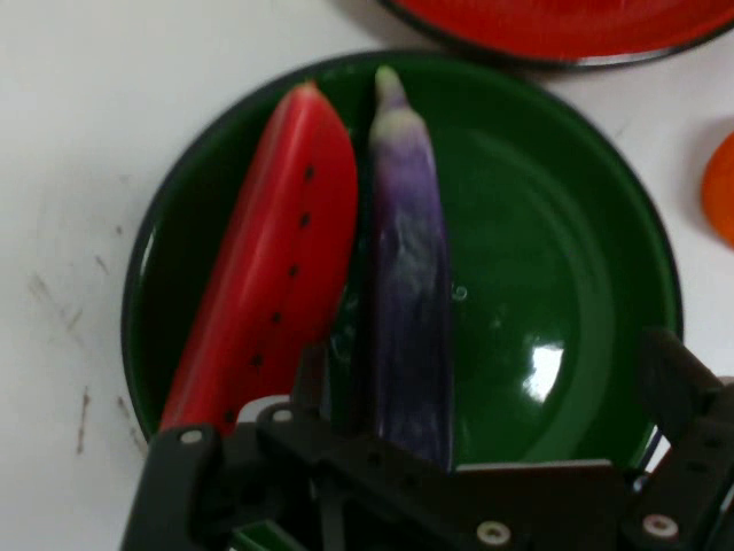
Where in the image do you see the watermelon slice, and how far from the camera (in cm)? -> <270, 287>, 24.1cm
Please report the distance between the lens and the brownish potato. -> I don't see any brownish potato in this image.
